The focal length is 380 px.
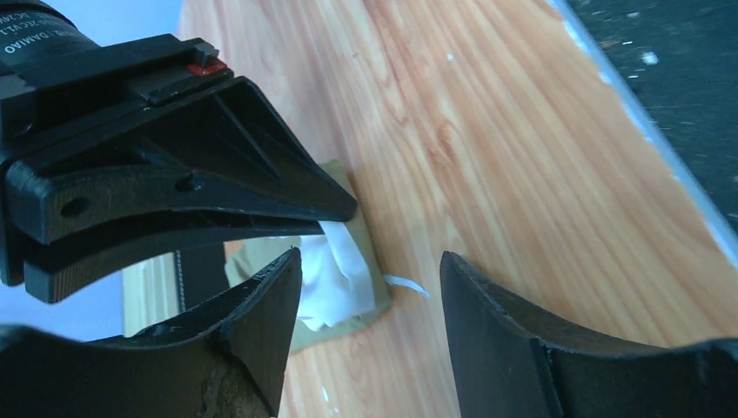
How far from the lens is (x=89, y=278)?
0.127 meters

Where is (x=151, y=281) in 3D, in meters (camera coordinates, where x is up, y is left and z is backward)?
(-0.088, 0.285, -0.475)

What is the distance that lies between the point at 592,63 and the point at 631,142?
0.027 meters

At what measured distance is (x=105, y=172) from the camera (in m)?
0.103

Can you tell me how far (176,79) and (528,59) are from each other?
129mm

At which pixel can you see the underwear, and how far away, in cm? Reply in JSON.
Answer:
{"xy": [344, 279], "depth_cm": 17.6}

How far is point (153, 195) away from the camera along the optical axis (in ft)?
0.400

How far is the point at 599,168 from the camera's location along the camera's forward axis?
0.108 m

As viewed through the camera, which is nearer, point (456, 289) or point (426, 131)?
point (456, 289)

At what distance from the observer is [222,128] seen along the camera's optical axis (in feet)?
0.514

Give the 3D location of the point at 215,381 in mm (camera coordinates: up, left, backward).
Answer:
(-29, 27, -63)

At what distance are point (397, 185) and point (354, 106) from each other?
5.8cm

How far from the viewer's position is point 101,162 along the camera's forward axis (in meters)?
0.111

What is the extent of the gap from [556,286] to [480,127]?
2.45 inches

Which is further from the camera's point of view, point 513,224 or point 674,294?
point 513,224

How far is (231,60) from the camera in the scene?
0.380 m

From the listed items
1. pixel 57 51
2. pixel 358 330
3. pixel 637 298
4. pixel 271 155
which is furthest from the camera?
pixel 358 330

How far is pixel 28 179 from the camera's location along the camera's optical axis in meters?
0.093
